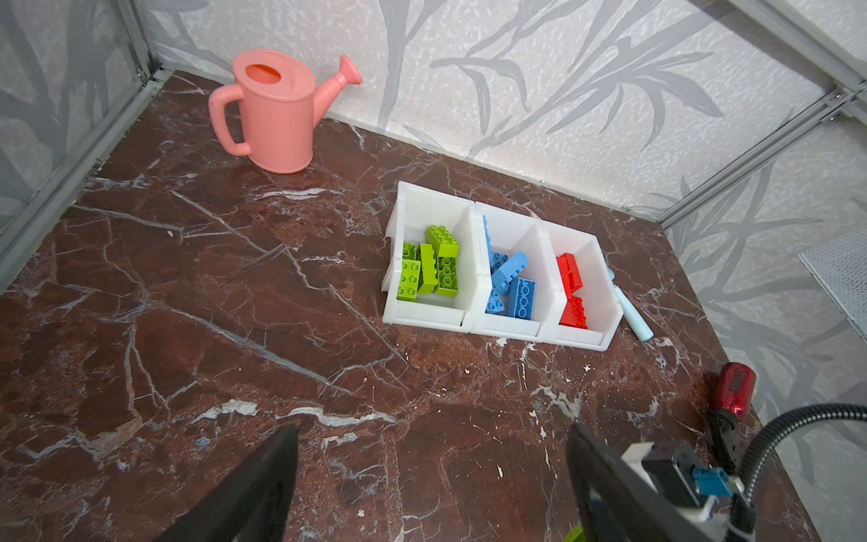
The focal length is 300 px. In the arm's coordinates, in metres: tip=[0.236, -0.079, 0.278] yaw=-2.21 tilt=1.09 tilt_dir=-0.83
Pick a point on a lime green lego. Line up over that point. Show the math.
Lime green lego: pixel (429, 281)
Where the gripper would land: (333, 474)
Offset right in the image ≈ 0.090 m
Offset up in the image ≈ 0.213 m
Image right, in the arm's axes = (cos(yaw), sin(yaw)) = (cos(-2.21), sin(-2.21)) = (-0.597, -0.803)
Image up, in the arm's axes = (-sin(yaw), cos(yaw)) = (0.803, -0.597)
Move = offset right · image right + offset up · image up = 0.090 · (-0.597, -0.803) + 0.213 · (0.803, -0.597) = (0.117, -0.199) m
Target = tip + move = (0.236, -0.079) + (0.117, -0.199) = (0.353, -0.278) m
Length of the move = √(0.117² + (-0.199)²) = 0.231 m
Lined up already (within 0.02 m)? 0.231 ≥ 0.02, so no
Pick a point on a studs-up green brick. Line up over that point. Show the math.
Studs-up green brick: pixel (438, 235)
Where the gripper would land: (333, 474)
Offset right in the image ≈ 0.100 m
Offset up in the image ≈ 0.284 m
Image right, in the arm's axes = (cos(yaw), sin(yaw)) = (cos(-2.21), sin(-2.21)) = (-0.597, -0.803)
Image up, in the arm's axes = (-sin(yaw), cos(yaw)) = (0.803, -0.597)
Move = offset right · image right + offset up · image up = 0.100 · (-0.597, -0.803) + 0.284 · (0.803, -0.597) = (0.168, -0.250) m
Target = tip + move = (0.236, -0.079) + (0.168, -0.250) = (0.404, -0.329) m
Length of the move = √(0.168² + (-0.250)²) = 0.301 m
Lined up already (within 0.02 m)? 0.301 ≥ 0.02, so no
